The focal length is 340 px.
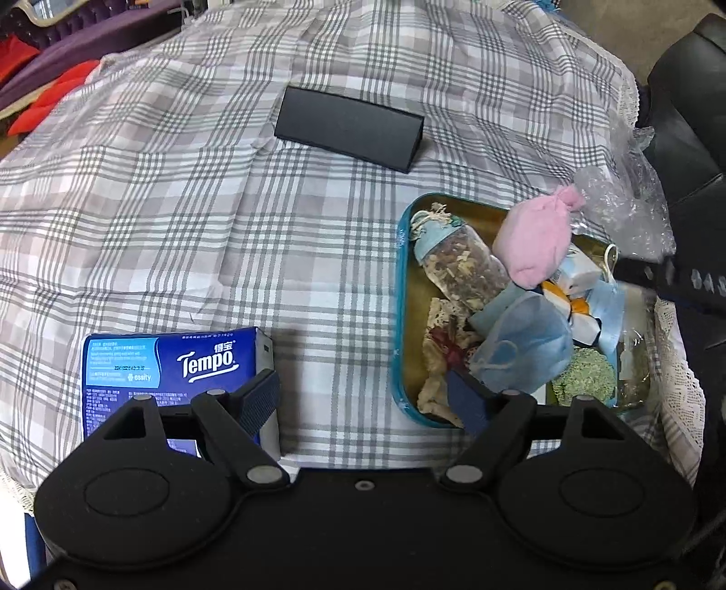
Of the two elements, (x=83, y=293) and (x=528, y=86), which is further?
(x=528, y=86)

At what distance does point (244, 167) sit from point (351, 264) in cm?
17.6

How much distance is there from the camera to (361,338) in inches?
10.93

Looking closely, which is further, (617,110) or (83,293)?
(617,110)

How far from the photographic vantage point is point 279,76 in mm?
447

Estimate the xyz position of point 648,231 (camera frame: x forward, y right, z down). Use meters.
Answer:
(0.343, 0.394, -0.090)

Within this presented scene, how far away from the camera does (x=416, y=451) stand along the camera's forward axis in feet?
0.819

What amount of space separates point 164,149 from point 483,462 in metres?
0.470

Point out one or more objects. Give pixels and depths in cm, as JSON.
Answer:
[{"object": "blue Tempo tissue box", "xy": [182, 368], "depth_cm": 19.6}, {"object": "pink drawstring pouch", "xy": [536, 245], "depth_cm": 25.6}, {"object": "teal-rimmed gold tin", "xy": [402, 318], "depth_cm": 24.8}, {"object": "black triangular case", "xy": [350, 130], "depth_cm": 34.1}, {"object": "blue face mask", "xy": [522, 350], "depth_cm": 19.9}]

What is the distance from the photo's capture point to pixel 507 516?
0.046 m

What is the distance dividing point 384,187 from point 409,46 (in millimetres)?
299

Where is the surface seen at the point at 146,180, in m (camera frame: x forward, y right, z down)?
(0.341, -0.275, -0.144)

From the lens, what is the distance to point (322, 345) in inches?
10.74

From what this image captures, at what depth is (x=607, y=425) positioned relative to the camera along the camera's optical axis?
0.072m

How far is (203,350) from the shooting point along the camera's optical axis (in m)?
0.202

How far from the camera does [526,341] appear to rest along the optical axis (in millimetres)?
198

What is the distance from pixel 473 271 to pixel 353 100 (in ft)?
0.740

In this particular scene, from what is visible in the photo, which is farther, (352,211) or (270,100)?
(270,100)
